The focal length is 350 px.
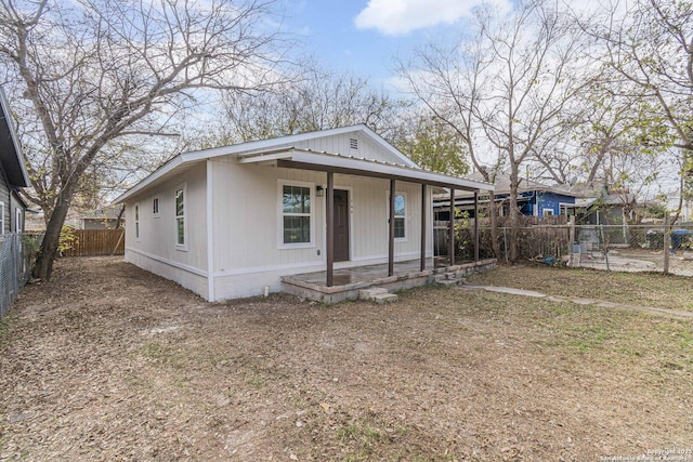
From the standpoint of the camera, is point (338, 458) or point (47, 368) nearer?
point (338, 458)

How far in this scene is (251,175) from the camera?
6672 millimetres

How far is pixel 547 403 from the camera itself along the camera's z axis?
2.72 m

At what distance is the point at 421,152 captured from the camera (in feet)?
56.4

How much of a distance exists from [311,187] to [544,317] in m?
4.97

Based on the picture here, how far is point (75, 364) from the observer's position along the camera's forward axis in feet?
12.1

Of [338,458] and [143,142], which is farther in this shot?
[143,142]

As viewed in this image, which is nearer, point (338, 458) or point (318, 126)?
point (338, 458)

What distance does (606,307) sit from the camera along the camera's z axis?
570 centimetres

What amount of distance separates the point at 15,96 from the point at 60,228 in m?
3.35

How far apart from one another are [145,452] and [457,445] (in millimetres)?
1980

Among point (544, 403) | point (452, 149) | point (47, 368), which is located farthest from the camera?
point (452, 149)

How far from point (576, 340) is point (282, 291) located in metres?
4.96

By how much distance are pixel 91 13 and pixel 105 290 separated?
232 inches

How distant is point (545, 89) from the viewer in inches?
416

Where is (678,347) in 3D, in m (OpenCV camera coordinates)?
(3.70, 1.30, 3.87)

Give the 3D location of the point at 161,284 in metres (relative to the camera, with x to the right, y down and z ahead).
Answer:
(-4.50, 1.29, 8.46)

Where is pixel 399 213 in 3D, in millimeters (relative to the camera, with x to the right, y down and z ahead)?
(1475, -487, 9742)

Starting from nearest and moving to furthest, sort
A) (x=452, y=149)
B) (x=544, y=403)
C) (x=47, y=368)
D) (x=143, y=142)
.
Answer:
(x=544, y=403), (x=47, y=368), (x=143, y=142), (x=452, y=149)

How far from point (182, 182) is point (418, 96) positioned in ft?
30.4

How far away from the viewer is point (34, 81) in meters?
6.96

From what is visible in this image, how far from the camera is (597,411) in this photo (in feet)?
8.52

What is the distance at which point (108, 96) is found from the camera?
762 cm
